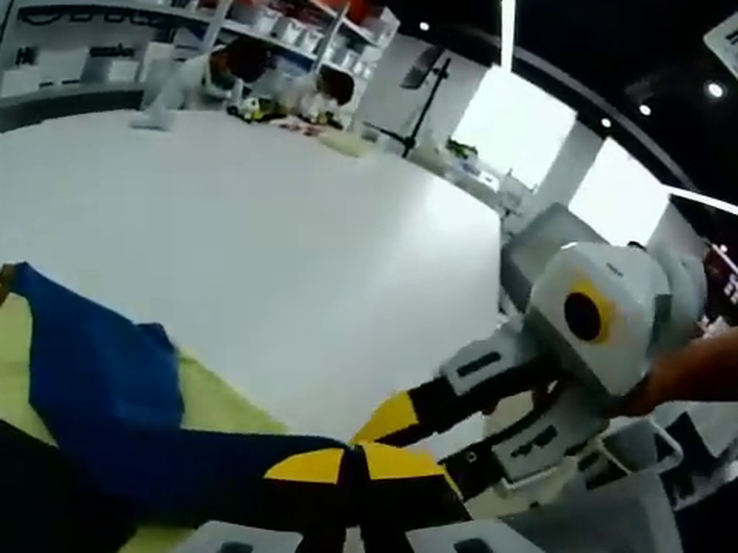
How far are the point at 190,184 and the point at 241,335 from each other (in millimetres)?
354

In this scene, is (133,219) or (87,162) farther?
(87,162)

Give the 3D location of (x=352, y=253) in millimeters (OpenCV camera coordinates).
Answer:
(-27, -37, 521)

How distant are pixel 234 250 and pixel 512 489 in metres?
0.389

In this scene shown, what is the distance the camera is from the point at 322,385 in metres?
0.283

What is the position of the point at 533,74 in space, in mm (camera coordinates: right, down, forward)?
(2728, -3340, 4128)

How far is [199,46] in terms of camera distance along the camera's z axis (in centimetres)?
205.0

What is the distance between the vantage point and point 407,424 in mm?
150

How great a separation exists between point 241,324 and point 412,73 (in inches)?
85.05

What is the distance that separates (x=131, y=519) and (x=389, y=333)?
0.331 metres

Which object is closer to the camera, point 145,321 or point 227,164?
point 145,321

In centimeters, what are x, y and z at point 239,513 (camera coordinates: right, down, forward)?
(-2.9, 5.4, 5.6)

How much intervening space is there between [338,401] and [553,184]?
562.9 cm

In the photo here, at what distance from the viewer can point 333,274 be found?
1.463 ft

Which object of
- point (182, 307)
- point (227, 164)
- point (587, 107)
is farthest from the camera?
point (587, 107)

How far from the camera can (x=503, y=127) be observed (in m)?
4.675

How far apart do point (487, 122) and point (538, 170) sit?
44.73 inches

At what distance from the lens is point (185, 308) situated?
282 millimetres

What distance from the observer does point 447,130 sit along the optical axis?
4.961 metres

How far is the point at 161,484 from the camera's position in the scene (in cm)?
12.5

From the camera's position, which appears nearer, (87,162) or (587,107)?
(87,162)

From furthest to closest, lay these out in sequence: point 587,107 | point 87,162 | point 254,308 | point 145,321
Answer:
point 587,107 → point 87,162 → point 254,308 → point 145,321

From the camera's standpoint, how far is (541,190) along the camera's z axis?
4770 mm
